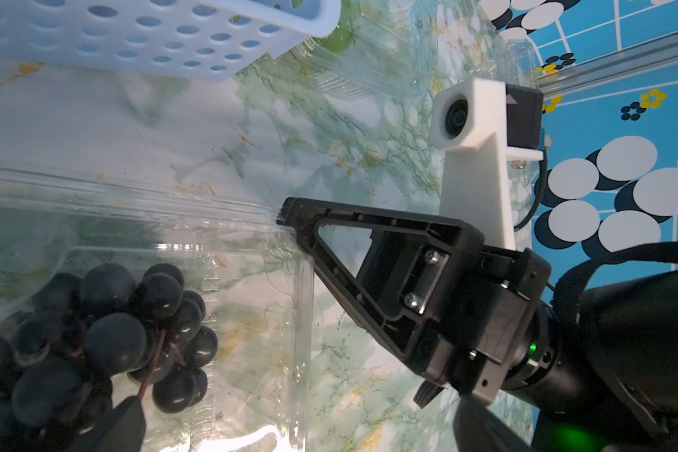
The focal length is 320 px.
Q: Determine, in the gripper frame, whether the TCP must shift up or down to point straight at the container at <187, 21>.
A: Up.
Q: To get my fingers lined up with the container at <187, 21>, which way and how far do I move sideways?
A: 0.039 m to the left.
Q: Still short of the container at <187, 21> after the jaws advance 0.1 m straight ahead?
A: No.
